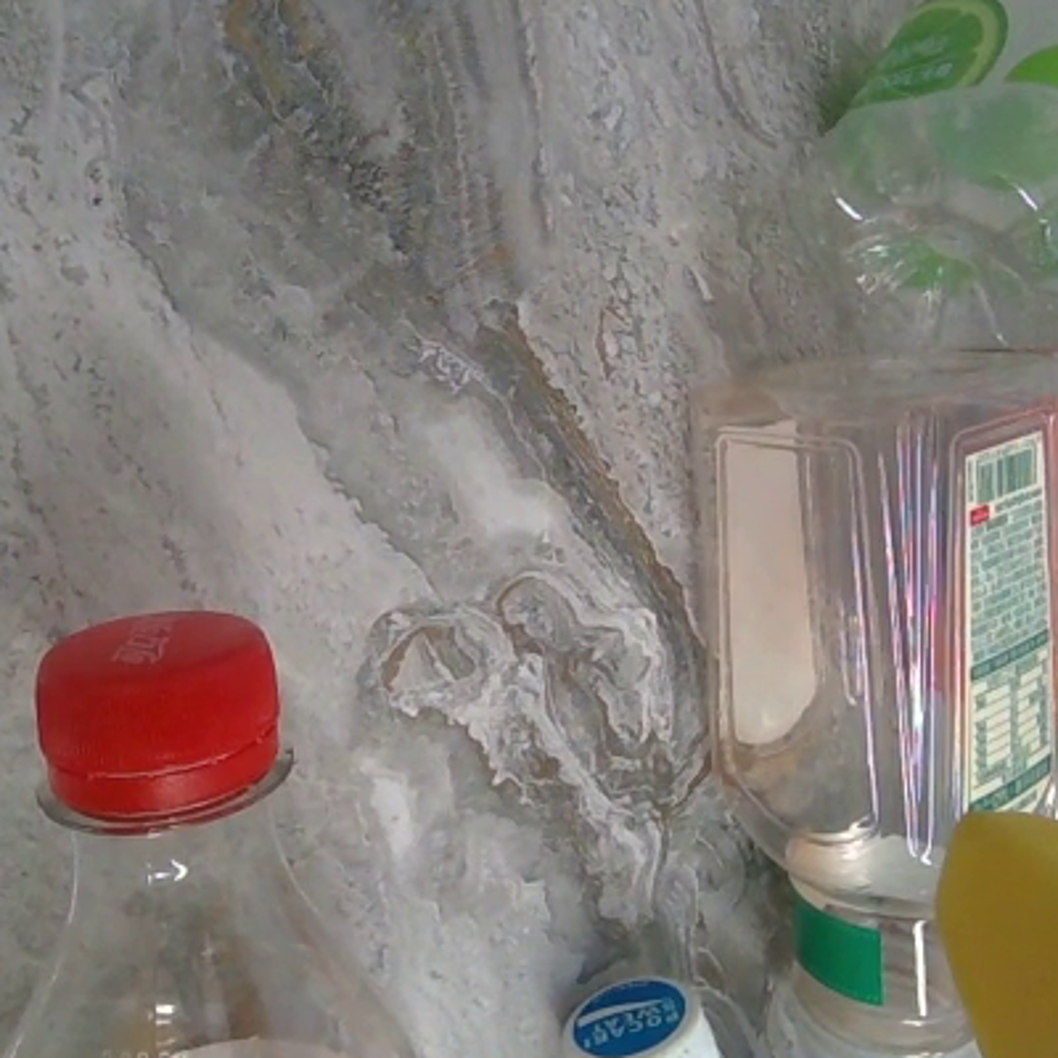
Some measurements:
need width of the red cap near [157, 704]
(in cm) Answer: about 2.9 cm
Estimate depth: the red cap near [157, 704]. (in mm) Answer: about 122 mm
